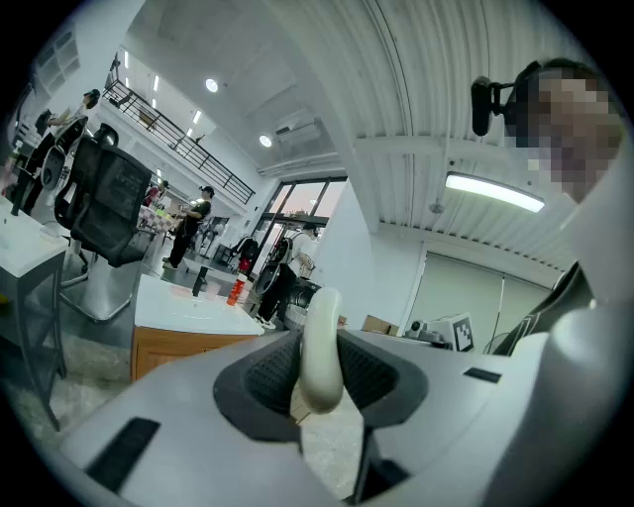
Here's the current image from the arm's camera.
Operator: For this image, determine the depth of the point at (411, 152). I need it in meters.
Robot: Approximately 1.30 metres.
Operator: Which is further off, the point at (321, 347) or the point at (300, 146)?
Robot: The point at (300, 146).
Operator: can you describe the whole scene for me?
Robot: it's a fisheye view of a bright, white-walled workspace with a high ceiling and a railed upper level. there are desks, a black office chair and several people around the room, with large windows at the back. a person with a blurred face is close by at the upper right.
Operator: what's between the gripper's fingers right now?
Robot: a smooth, white, rounded object
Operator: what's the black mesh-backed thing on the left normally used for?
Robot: sitting on
